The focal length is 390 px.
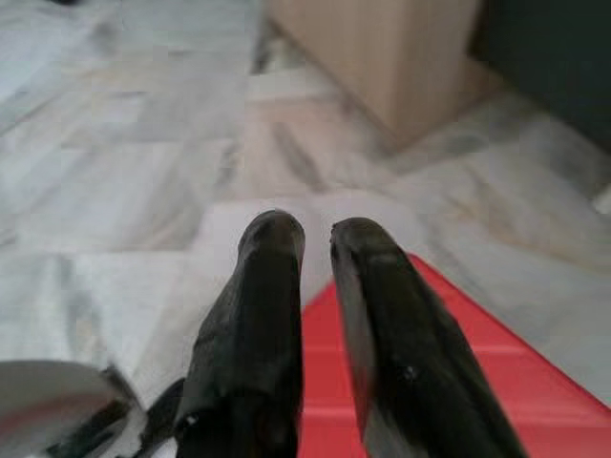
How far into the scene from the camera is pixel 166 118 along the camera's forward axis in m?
1.030

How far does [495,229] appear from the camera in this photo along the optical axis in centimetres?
79.3

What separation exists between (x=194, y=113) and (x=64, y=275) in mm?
508

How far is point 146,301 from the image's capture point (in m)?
0.803

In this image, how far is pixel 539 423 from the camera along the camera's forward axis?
261 millimetres

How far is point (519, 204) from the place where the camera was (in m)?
0.808

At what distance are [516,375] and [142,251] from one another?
30.72 inches

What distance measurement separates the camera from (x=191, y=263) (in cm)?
82.7

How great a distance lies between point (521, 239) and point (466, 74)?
0.356 m

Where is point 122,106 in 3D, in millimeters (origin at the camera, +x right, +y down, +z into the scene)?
(-511, -333, 1079)

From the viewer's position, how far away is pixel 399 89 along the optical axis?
717 millimetres

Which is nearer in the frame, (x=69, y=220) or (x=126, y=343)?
(x=126, y=343)

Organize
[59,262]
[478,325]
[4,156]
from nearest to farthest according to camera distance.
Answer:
[478,325] < [59,262] < [4,156]

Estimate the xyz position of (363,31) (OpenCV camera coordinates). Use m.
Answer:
(0.109, -0.353, 0.702)

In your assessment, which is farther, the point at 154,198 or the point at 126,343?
the point at 154,198

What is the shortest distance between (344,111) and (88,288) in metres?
0.724

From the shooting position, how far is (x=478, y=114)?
90.7cm

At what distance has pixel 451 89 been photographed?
2.605ft

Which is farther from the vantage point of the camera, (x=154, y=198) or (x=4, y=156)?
(x=4, y=156)

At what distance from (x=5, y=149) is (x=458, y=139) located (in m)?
1.201

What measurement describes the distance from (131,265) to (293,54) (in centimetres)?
70.4

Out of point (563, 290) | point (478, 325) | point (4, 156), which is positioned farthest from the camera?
point (4, 156)

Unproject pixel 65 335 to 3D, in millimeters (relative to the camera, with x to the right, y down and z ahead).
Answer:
(-499, 233, 800)
